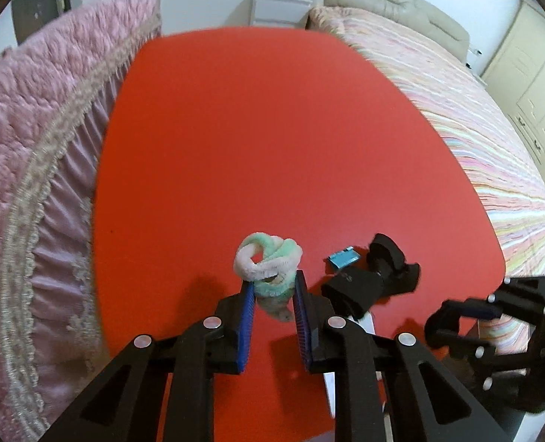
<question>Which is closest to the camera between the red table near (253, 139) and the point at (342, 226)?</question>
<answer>point at (342, 226)</answer>
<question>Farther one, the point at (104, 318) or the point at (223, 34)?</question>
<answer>point at (223, 34)</answer>
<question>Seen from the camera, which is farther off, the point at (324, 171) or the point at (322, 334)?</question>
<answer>point at (324, 171)</answer>
